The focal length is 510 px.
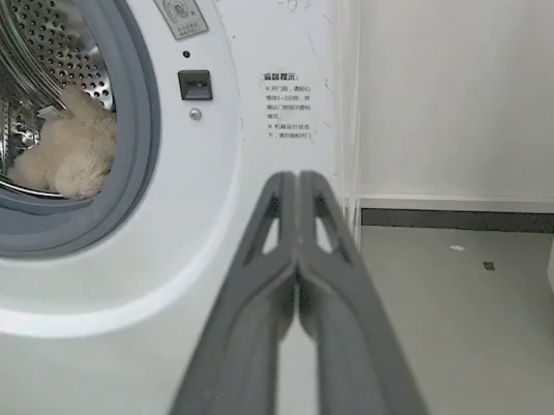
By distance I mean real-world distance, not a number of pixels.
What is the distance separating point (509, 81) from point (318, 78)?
0.607 m

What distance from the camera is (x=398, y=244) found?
3.153 feet

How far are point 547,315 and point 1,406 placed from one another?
0.753 metres

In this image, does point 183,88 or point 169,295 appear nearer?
point 183,88

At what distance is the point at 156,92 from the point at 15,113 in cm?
31.8

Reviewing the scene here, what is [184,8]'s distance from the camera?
12.83 inches

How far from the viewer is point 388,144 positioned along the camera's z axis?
0.907m

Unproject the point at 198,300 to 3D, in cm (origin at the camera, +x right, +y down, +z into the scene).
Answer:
(-6.7, 7.8, 44.1)

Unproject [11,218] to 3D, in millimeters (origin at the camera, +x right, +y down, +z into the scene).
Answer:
(-262, 11, 509)

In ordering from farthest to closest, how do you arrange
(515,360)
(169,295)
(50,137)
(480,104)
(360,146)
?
(360,146), (480,104), (515,360), (50,137), (169,295)

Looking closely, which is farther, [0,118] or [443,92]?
[443,92]

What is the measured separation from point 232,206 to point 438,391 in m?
0.467

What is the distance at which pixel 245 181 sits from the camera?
368mm

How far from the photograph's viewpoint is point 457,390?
69.5 cm

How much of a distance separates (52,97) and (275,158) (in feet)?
1.233

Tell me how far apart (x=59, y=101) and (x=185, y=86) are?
308 mm

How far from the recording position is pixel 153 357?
0.499 meters

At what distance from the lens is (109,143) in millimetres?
563

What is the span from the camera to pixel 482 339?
760 millimetres

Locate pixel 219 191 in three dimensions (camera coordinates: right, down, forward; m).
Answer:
(-0.046, -0.012, 0.403)

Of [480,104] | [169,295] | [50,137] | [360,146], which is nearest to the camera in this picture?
[169,295]

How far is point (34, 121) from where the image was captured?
23.80 inches

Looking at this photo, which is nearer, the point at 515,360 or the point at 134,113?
the point at 134,113
